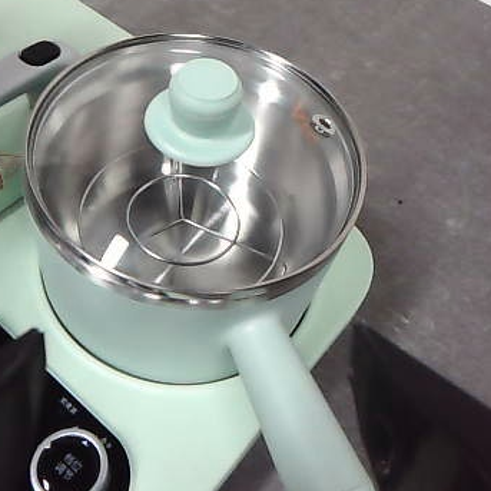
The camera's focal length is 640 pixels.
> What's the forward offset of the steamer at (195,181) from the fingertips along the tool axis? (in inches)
About 7.4 in.
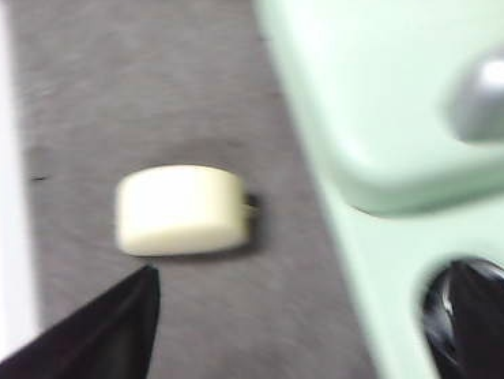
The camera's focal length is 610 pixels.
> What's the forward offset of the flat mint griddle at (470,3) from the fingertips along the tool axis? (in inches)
About 7.7 in.
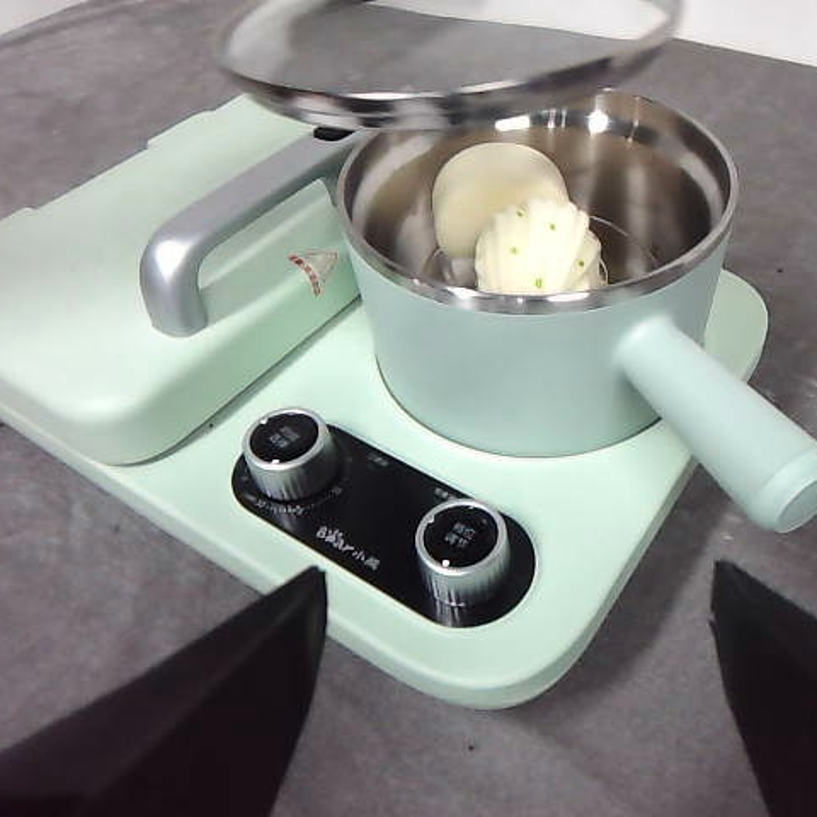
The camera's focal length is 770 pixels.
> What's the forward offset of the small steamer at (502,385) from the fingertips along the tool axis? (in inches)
About 6.5 in.
